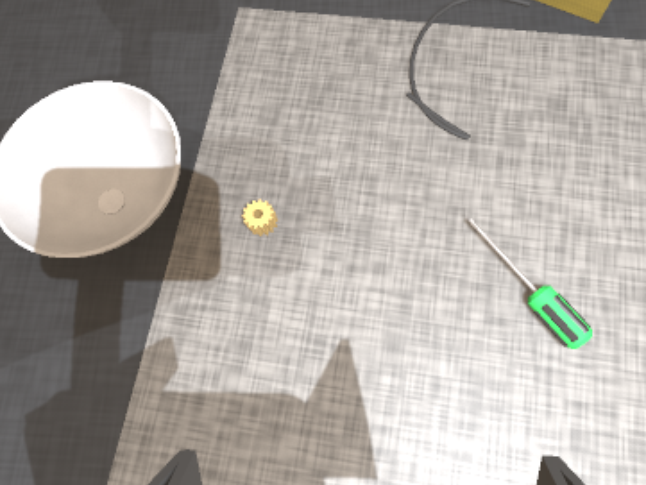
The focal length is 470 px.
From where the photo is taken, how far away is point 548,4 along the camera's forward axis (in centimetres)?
40.4

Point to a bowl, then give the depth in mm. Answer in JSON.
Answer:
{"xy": [83, 165], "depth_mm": 395}

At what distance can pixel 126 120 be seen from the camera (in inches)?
15.44

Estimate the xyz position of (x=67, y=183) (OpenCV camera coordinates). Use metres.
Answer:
(-0.206, -0.047, 0.391)

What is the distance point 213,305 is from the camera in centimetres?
34.7

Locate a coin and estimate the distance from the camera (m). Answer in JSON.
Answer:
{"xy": [111, 201], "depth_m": 0.379}

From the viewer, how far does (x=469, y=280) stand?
1.090 feet

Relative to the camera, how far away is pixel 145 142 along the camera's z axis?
1.284ft

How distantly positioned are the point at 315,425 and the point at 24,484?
0.203 meters

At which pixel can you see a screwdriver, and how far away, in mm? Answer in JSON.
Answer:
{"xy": [550, 306], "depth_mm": 300}

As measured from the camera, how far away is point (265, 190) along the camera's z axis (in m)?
0.374

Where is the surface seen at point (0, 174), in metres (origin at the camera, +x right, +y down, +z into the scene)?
(-0.239, -0.050, 0.364)

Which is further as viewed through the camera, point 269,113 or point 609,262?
point 269,113

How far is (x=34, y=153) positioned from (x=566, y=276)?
416 mm

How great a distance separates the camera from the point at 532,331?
31.5 cm

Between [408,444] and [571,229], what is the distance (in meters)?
0.195

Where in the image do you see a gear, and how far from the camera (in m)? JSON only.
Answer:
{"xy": [255, 217], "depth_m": 0.356}

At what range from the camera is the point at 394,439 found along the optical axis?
0.302m

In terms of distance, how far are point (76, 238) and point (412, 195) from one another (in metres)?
0.258
